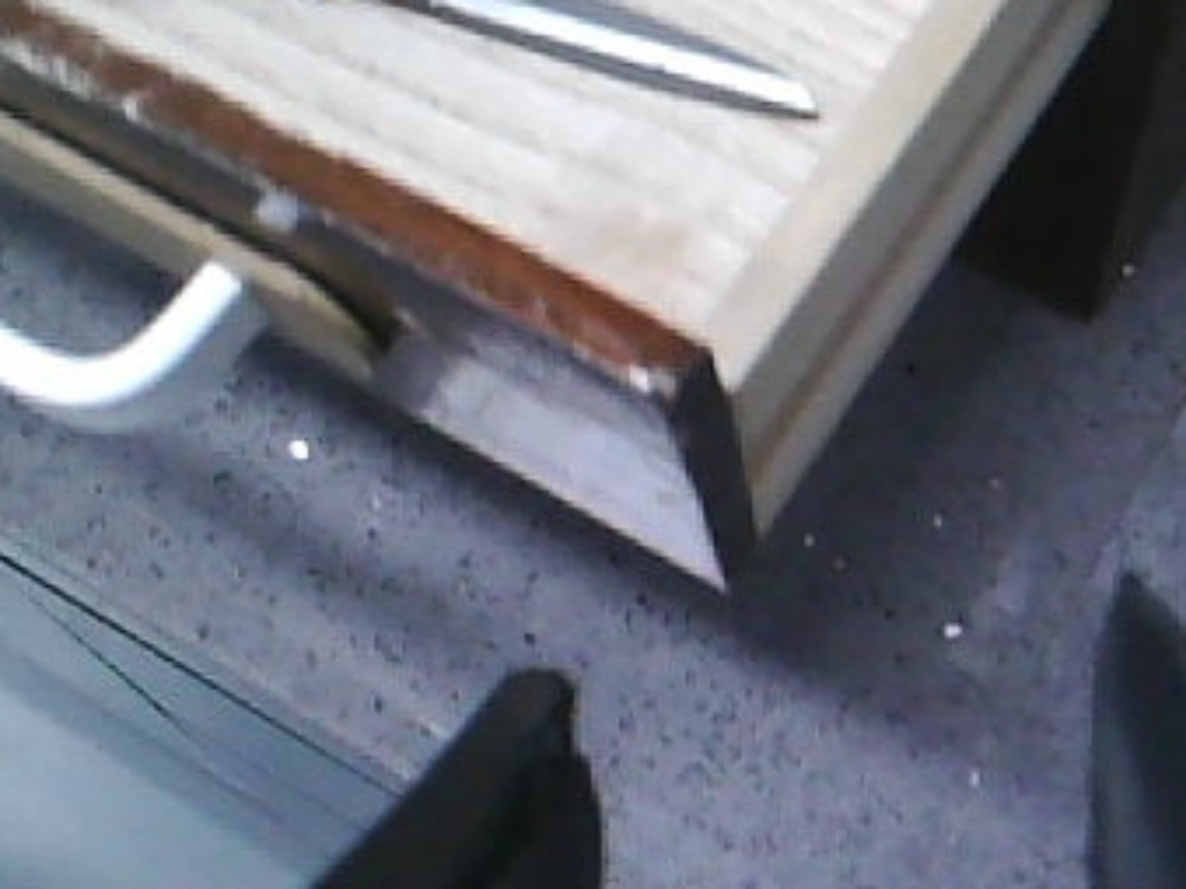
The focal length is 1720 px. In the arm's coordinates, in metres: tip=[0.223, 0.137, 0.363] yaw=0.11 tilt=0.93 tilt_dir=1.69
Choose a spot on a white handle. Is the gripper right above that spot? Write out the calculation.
White handle: at (134, 386)
Spot straight below the gripper: below the image
Gap right in the image ≈ -0.106 m
Gap up in the image ≈ 0.093 m
Image right, in the arm's axes = (cos(yaw), sin(yaw)) = (cos(0.11), sin(0.11)) = (0.994, 0.110)
Image up, in the arm's axes = (-sin(yaw), cos(yaw)) = (-0.110, 0.994)
Move = gap right × image right + gap up × image up = -0.106 × (0.994, 0.110) + 0.093 × (-0.110, 0.994) = (-0.116, 0.081) m
New position = tip + move = (0.223, 0.137) + (-0.116, 0.081) = (0.107, 0.218) m
Length of the move = √((-0.116)² + 0.081²) = 0.141 m
Lined up (within 0.02 m)? 0.141 ≥ 0.02, so no
